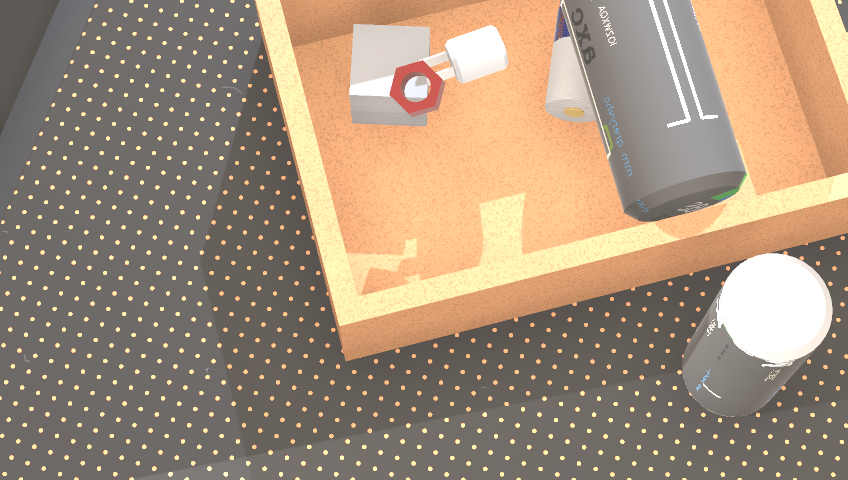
What distance separates the can at (756, 334) from the camera? Reply in plain English.
Answer:
About 31.8in from the camera.
Could you tell me how far apart the block at (380, 69) and the spot at pixel (683, 17) really are? Reply in plain English.
Answer:
My estimate is 6.6in.
Give the depth of the block at (380, 69) relative to the camera. Reply in plain English.
Answer:
The depth is 37.2in.
Report the depth value at the spot at pixel (683, 17). Reply in plain English.
Answer:
35.7in or so.
